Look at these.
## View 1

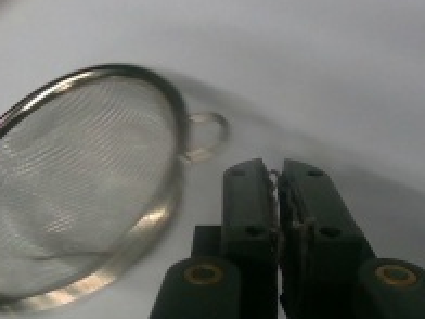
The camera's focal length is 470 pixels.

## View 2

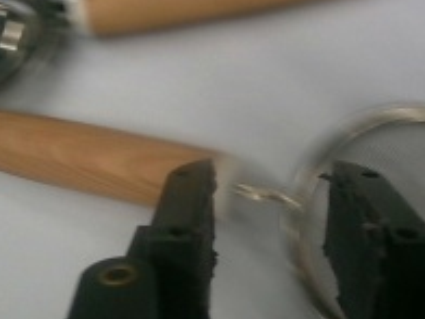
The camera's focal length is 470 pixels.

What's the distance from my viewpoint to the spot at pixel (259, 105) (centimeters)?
~17.1 centimeters

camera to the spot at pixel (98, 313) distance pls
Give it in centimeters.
~6.2 centimeters

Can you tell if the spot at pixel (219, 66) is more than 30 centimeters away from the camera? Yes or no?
no

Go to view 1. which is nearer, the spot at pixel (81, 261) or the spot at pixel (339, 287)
the spot at pixel (339, 287)

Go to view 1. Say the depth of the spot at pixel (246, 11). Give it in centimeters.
~15.0 centimeters

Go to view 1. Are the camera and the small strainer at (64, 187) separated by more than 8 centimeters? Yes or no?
yes

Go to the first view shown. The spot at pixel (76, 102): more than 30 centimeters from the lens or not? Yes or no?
no

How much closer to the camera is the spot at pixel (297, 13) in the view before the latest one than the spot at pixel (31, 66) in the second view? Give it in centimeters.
3.0 centimeters

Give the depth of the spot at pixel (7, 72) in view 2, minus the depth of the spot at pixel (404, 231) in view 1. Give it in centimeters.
5.6 centimeters

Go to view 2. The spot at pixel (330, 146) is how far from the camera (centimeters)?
~16.1 centimeters

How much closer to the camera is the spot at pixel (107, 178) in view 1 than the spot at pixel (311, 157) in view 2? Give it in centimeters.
2.2 centimeters

